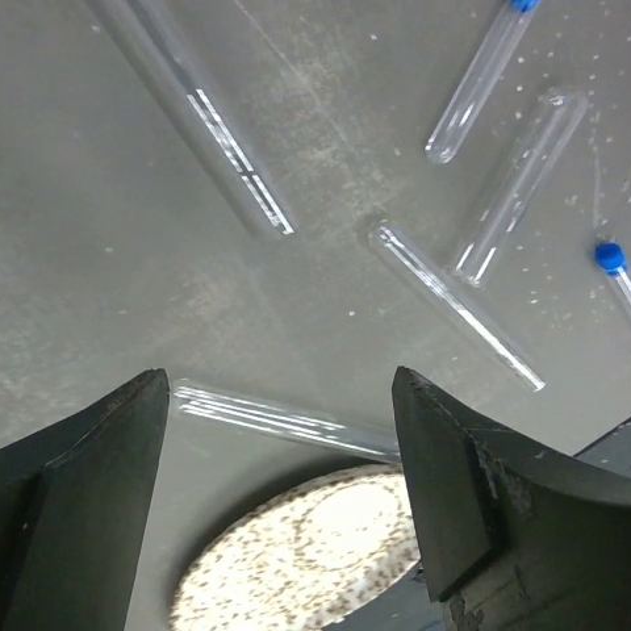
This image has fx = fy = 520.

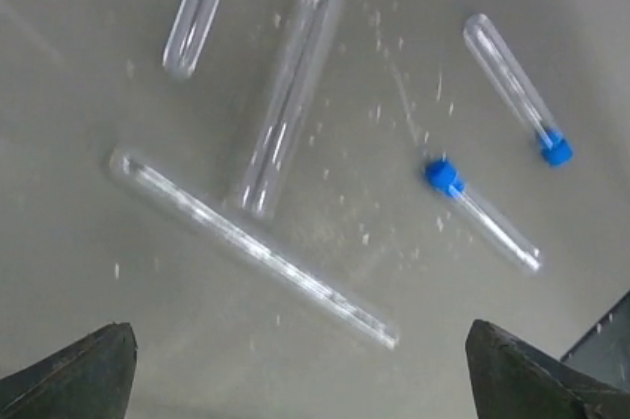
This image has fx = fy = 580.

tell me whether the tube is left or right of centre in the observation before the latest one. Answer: right
